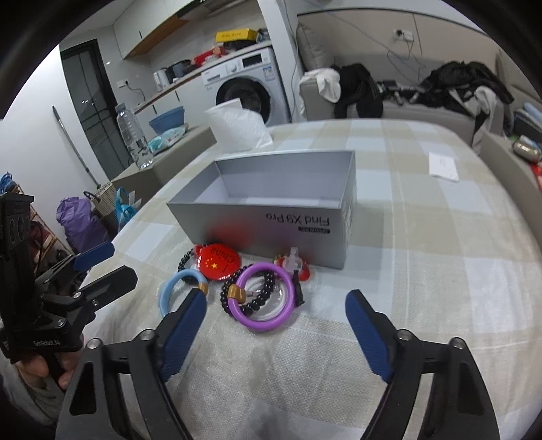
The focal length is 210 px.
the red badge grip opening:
0.043 meters
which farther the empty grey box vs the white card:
the white card
